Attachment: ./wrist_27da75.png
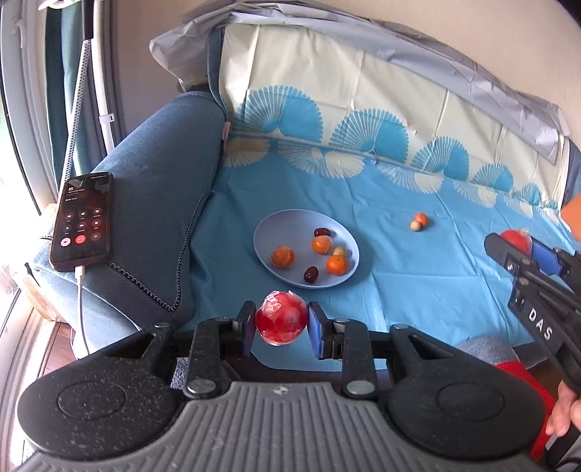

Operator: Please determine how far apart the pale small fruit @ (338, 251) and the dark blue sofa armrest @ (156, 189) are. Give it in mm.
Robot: 339 millimetres
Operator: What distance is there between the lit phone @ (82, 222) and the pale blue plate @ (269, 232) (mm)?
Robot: 339 millimetres
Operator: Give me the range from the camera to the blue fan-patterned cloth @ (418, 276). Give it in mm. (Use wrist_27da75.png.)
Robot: 508 millimetres
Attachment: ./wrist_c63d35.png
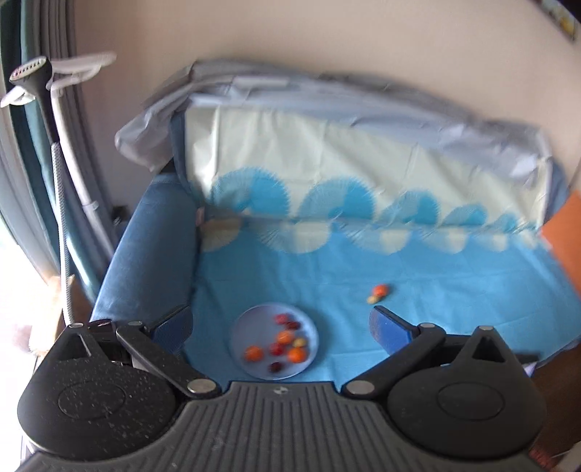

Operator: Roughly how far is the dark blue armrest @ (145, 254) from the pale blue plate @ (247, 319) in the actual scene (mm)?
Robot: 288 millimetres
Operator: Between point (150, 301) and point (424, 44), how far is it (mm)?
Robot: 1154 millimetres
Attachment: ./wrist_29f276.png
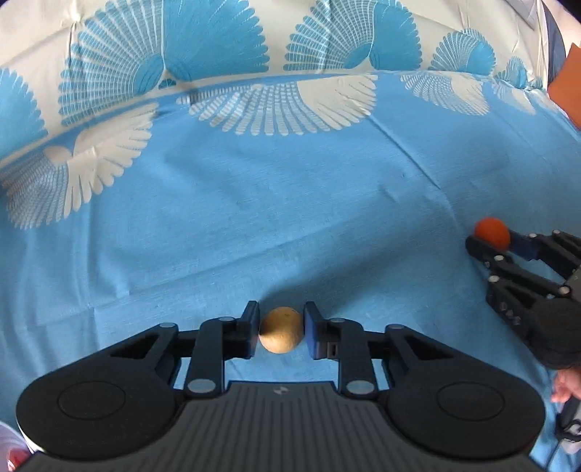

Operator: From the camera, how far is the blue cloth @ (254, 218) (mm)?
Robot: 207 millimetres
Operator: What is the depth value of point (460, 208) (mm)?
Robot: 216 millimetres
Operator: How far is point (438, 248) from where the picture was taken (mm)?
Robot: 194 millimetres
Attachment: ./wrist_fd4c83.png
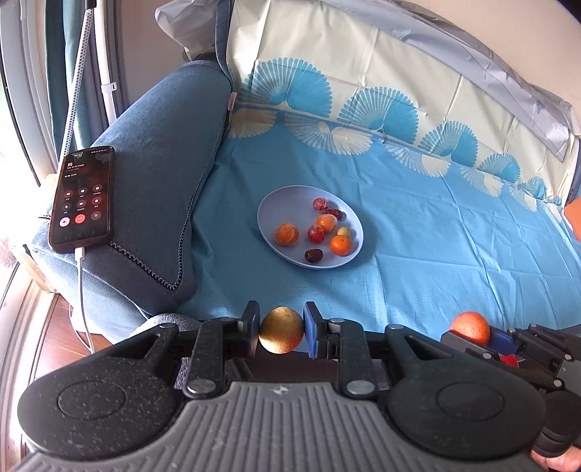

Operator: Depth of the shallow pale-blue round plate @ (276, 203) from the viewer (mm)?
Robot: 517 millimetres
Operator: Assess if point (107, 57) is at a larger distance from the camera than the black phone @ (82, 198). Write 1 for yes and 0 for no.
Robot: 1
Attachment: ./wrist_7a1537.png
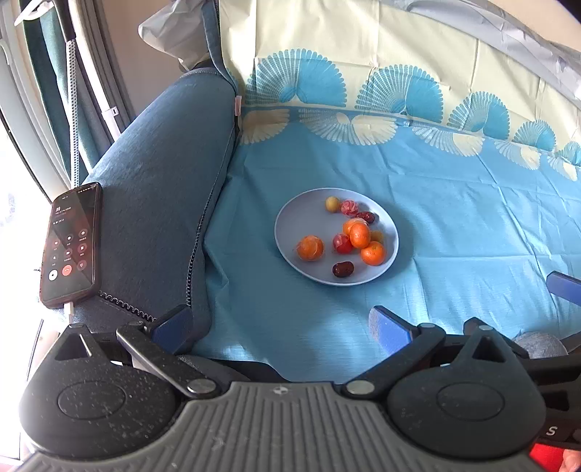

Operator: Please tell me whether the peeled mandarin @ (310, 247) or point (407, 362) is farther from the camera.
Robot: the peeled mandarin @ (310, 247)
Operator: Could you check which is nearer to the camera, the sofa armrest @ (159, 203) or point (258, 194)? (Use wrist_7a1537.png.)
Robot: the sofa armrest @ (159, 203)
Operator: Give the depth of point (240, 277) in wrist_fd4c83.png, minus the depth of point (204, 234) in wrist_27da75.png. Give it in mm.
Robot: -85 millimetres
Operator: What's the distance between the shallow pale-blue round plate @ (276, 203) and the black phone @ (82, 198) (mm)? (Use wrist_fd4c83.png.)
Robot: 349 millimetres
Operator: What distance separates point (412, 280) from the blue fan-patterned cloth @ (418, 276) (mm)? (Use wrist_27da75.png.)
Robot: 22 millimetres
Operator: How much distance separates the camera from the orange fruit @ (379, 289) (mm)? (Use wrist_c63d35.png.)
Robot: 726 millimetres
